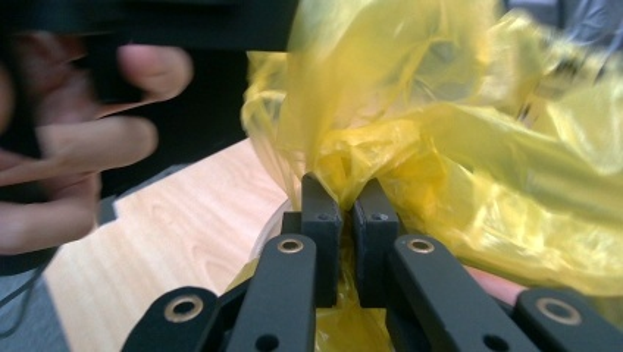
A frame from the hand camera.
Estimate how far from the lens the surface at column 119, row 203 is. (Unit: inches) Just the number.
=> 17
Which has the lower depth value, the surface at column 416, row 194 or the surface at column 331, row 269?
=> surface at column 331, row 269
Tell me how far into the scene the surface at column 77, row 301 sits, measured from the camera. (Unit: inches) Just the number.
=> 12
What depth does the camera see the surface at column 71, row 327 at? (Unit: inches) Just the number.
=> 11
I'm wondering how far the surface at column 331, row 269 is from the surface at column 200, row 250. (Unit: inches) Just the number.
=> 12
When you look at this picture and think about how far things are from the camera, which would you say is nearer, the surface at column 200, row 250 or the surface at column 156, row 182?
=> surface at column 200, row 250
